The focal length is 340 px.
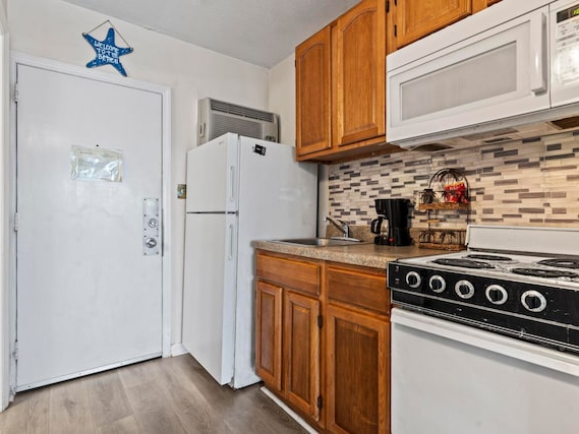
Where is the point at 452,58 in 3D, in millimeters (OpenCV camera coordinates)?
(666, -649, 1395)

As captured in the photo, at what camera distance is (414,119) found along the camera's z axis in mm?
1547

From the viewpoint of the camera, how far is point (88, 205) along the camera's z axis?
2337 millimetres

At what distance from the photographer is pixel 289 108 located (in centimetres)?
292

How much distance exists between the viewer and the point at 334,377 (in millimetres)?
1567

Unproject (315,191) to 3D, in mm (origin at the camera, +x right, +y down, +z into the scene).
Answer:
(196, -188, 2545)

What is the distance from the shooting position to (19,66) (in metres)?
2.11

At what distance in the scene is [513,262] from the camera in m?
1.23

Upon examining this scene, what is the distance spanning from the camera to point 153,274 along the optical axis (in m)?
2.57

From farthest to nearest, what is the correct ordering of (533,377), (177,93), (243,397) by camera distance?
(177,93) → (243,397) → (533,377)

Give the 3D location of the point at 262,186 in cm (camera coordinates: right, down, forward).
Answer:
(-18, -20, 224)

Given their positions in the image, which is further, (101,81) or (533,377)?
(101,81)

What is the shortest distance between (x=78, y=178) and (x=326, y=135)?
1648 mm

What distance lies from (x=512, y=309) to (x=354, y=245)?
105cm

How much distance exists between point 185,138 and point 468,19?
2.08 m

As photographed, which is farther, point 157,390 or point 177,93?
point 177,93

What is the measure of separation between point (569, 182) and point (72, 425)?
259cm

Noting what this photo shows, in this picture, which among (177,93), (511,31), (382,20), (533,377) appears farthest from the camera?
(177,93)

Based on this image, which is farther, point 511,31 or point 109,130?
point 109,130

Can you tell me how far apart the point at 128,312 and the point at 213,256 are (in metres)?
0.80

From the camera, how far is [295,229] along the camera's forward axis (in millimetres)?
2418

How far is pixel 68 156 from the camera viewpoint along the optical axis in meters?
2.27

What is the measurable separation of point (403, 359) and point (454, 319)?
0.85ft
